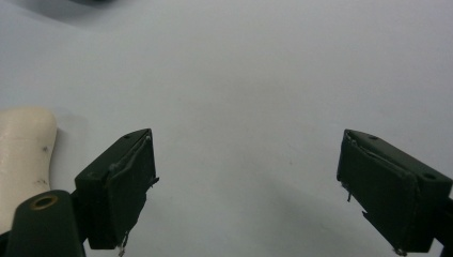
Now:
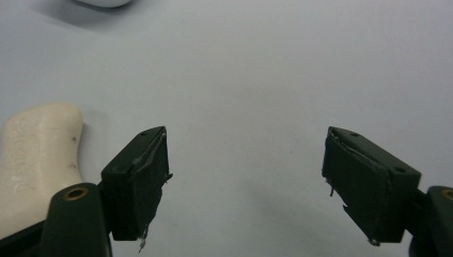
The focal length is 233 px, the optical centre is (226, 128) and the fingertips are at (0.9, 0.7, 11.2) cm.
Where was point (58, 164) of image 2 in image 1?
[24, 180]
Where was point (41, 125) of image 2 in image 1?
[5, 134]
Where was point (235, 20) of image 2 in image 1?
[229, 16]
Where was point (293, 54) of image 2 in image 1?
[291, 52]
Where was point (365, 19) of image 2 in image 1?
[367, 17]
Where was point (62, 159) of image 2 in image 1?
[29, 173]
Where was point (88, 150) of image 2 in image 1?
[62, 160]
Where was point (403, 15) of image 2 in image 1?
[406, 13]
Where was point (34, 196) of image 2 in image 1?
out of view
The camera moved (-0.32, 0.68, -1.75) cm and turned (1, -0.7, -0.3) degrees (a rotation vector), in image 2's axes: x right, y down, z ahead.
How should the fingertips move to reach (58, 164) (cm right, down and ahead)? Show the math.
In image 1: (24, 180)
Lens distortion: small
With the camera's turn undone = (24, 180) rotated by (-1, 0.7, 0.3) degrees = (28, 183)
Disparity in x = 28 - 58 = -30 px
Pixels from centre = 28 - 226 = -198 px
Depth = (focal length · move right - pixels from centre · move ahead) / disparity = (233 · (-0.32) - (-198) · (-1.75)) / (-30) = (-74.56 - 346.5) / (-30) = -421.06 / (-30) = 14.0 cm
Right of the camera = (x - centre x) · depth / focal length = (58 - 226) · 14.0 / 233 = -10.1 cm
Down from the camera = (y - centre y) · depth / focal length = (164 - 128) · 14.0 / 233 = 2.2 cm
From the fingertips = (right, down, depth) - fingertips = (-10.1, 2.2, 14.0) - (0.9, 0.7, 11.2) = (-11.0, 1.5, 2.8) cm
Between the fingers? no
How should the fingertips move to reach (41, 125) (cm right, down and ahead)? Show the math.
In image 1: (5, 134)
Lens distortion: small
With the camera's turn undone = (5, 134) rotated by (-1, 0.7, 0.3) degrees = (10, 137)
Disparity in x = 10 - 41 = -31 px
Pixels from centre = 10 - 226 = -216 px
Depth = (focal length · move right - pixels from centre · move ahead) / disparity = (233 · (-0.32) - (-216) · (-1.75)) / (-31) = (-74.56 - 378) / (-31) = -452.56 / (-31) = 14.6 cm
Right of the camera = (x - centre x) · depth / focal length = (41 - 226) · 14.6 / 233 = -11.6 cm
Down from the camera = (y - centre y) · depth / focal length = (125 - 128) · 14.6 / 233 = -0.2 cm
From the fingertips = (right, down, depth) - fingertips = (-11.6, -0.2, 14.6) - (0.9, 0.7, 11.2) = (-12.5, -0.9, 3.4) cm
Between the fingers? no
